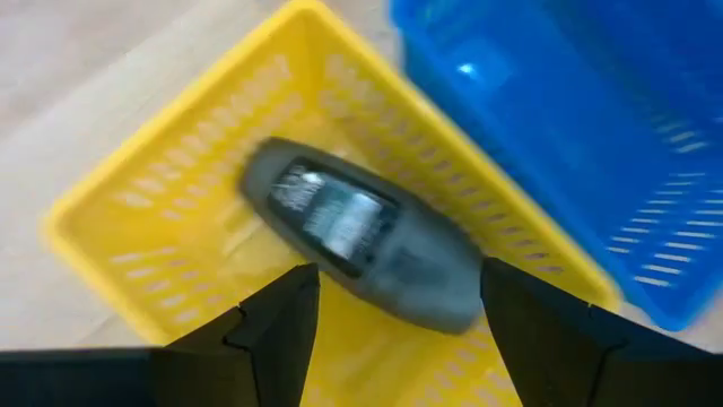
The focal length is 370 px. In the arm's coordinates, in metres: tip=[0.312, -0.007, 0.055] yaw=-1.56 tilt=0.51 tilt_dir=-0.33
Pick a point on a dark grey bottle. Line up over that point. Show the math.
Dark grey bottle: pixel (362, 243)
Spot straight below the gripper: (382, 268)
Offset right in the picture: about -0.007 m
Offset up in the picture: about 0.009 m
Picture right, in the arm's axes = (cos(yaw), sin(yaw)) = (cos(-1.56), sin(-1.56)) = (0.011, -1.000)
Picture up, in the arm's axes = (-sin(yaw), cos(yaw)) = (1.000, 0.011)
Move = offset right * picture right + offset up * picture up = -0.007 * (0.011, -1.000) + 0.009 * (1.000, 0.011) = (0.009, 0.007) m
New position = tip + move = (0.312, -0.007) + (0.009, 0.007) = (0.321, 0.000) m
Distance to move = sqrt(0.009^2 + 0.007^2) = 0.011 m
Already lined up (within 0.02 m)? 0.011 < 0.02, so yes
